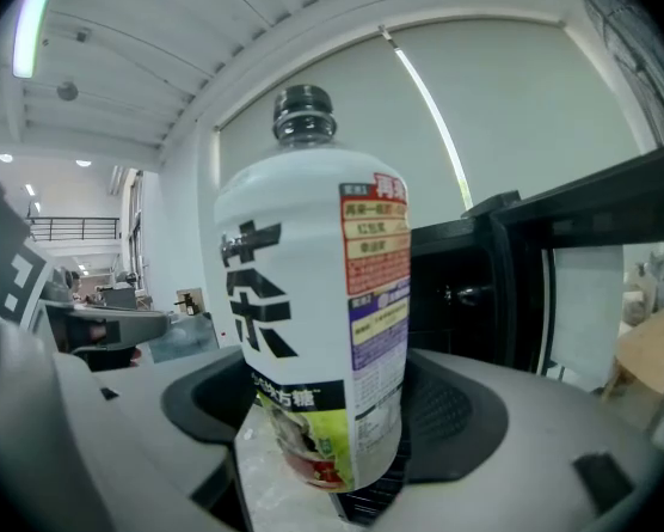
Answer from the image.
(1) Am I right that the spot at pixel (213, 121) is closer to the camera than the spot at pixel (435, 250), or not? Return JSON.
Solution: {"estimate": false}
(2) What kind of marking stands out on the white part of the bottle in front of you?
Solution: It has large, bold black Chinese characters running down it.
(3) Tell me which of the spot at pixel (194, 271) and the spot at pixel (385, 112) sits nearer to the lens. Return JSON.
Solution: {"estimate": "spot at pixel (385, 112)"}
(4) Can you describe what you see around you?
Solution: A white plastic bottle with a dark cap stands right in front of me, between the grey and black parts of a gripper. Behind it are large pale window blinds and a black structure on the right. On the left, a bright white room with ceiling lights and a railing stretches into the background.
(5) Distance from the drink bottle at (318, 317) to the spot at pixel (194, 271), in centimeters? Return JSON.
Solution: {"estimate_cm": 178}
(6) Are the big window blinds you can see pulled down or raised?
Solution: The blinds are pulled down.
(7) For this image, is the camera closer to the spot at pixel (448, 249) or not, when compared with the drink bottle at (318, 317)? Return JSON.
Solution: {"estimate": false}
